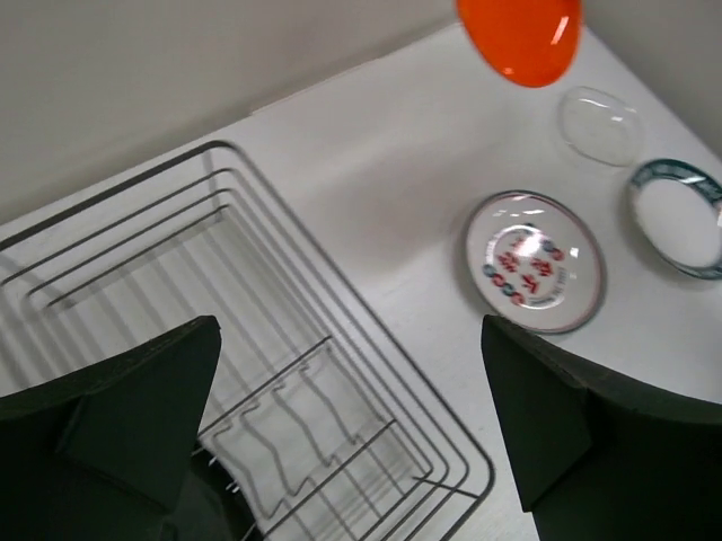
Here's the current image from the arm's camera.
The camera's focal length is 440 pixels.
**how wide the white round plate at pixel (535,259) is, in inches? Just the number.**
7.8

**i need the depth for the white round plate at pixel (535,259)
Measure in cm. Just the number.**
58.0

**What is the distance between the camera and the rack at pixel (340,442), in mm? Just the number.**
453

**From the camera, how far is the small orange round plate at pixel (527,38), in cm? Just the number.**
37.6

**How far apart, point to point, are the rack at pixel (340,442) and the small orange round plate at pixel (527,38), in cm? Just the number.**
41.7

